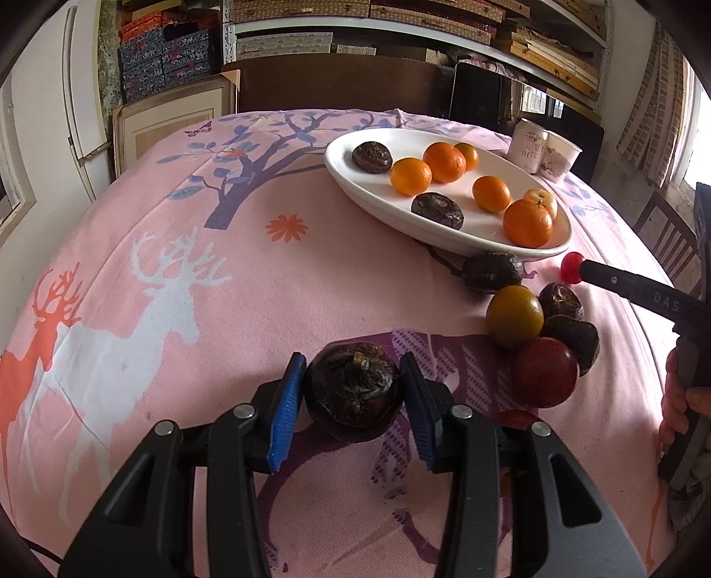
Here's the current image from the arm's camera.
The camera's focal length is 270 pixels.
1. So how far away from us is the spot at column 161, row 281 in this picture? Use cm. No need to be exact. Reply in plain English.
About 16 centimetres.
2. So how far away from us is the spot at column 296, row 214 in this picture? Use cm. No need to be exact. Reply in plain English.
About 21 centimetres.
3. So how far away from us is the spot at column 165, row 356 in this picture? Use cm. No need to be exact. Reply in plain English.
About 12 centimetres.
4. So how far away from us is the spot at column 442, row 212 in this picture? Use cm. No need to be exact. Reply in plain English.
About 18 centimetres.
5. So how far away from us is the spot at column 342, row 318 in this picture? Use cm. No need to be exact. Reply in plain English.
About 15 centimetres.
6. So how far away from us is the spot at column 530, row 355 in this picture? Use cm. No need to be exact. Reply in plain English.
About 11 centimetres.
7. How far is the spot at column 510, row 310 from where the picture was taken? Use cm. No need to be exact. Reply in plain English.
I'd say 13 centimetres.
